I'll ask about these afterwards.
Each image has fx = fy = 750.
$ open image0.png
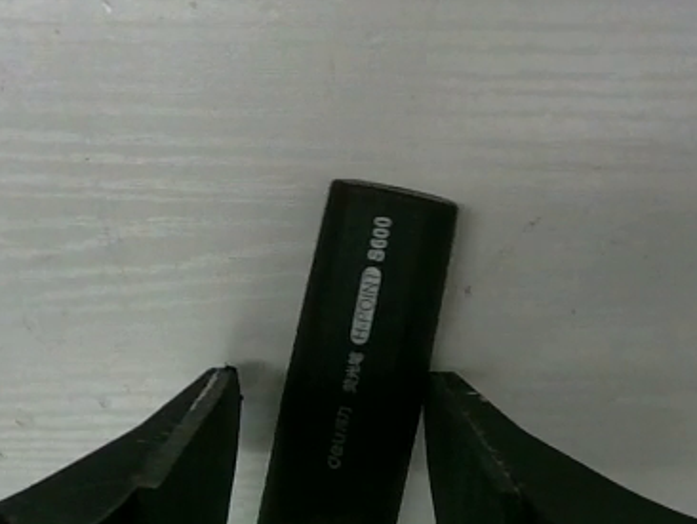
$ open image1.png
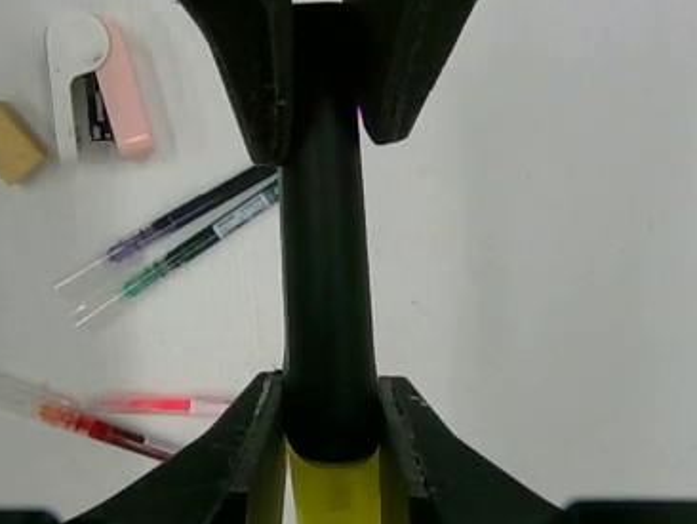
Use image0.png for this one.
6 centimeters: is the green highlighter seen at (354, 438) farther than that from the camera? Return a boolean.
true
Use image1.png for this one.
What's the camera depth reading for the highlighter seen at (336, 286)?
12.5 centimeters, roughly.
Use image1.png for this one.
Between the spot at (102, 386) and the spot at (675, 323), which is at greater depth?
That's the spot at (675, 323).
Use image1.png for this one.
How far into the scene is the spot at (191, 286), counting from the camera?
I'd estimate 37.5 centimeters.
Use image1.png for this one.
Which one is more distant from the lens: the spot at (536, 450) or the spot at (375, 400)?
Looks like the spot at (536, 450).
